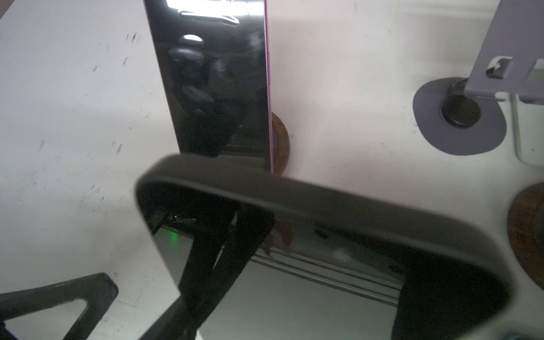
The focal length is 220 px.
The range from the camera to point x=533, y=197 is 0.175 metres.
The range from the camera to point x=231, y=13 is 0.128 metres.
The range from the camera to point x=441, y=148 is 0.205 metres.
The range from the camera to point x=492, y=151 is 0.198 metres.
The range from the camera to point x=537, y=222 is 0.167 metres.
The range from the camera to point x=530, y=309 is 0.158 metres.
The distance between the camera and point x=427, y=130 comes out to 0.212 metres.
